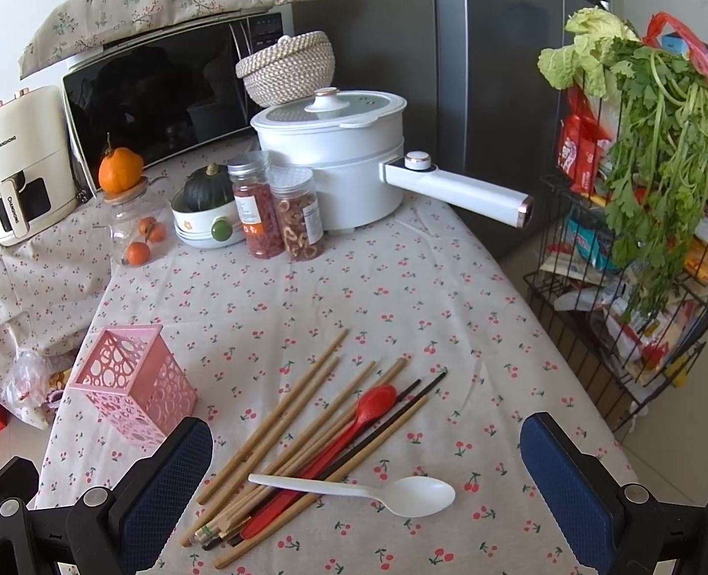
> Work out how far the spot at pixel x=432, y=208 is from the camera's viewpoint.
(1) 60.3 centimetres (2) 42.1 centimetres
(1)
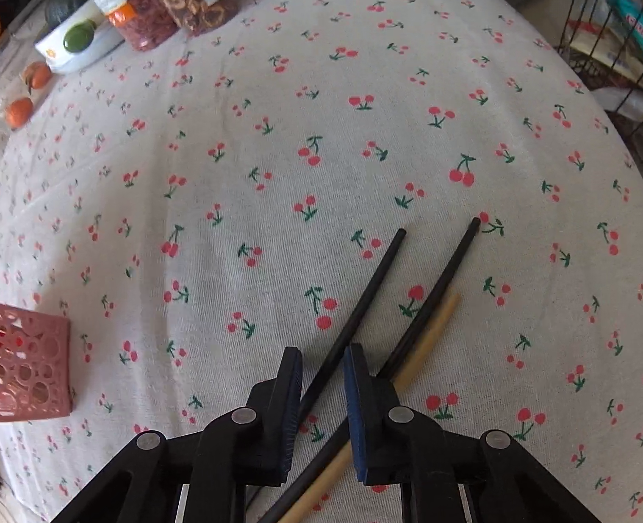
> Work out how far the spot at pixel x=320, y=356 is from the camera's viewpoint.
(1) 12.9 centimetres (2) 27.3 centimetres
(1)
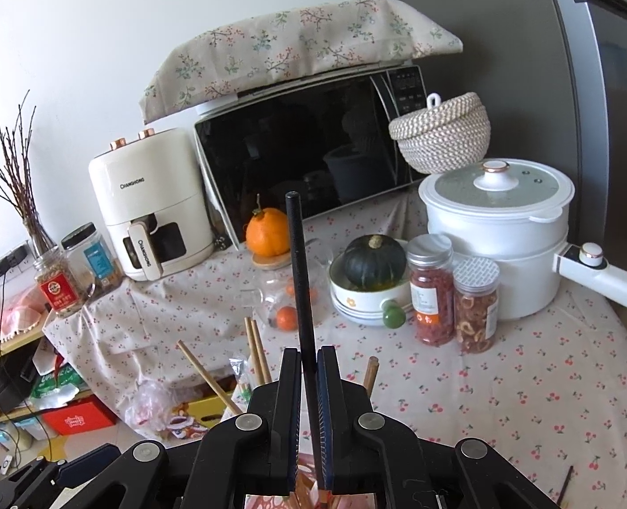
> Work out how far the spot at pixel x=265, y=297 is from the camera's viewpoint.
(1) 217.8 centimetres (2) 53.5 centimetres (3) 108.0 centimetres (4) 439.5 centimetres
(2)
